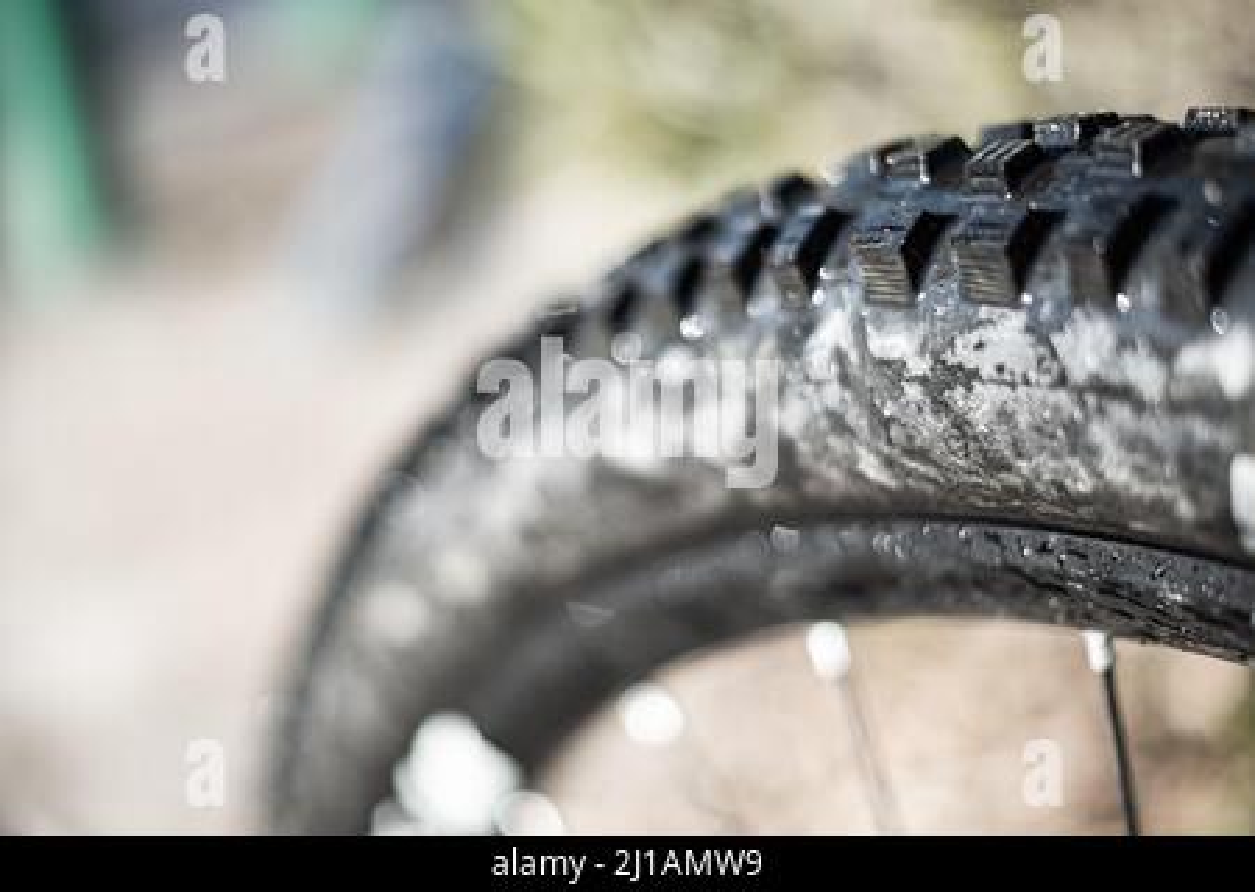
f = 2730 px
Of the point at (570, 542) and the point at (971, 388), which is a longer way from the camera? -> It's the point at (570, 542).
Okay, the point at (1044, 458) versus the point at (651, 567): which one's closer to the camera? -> I'd say the point at (1044, 458).
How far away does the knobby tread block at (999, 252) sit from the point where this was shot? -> That's 38.8cm.
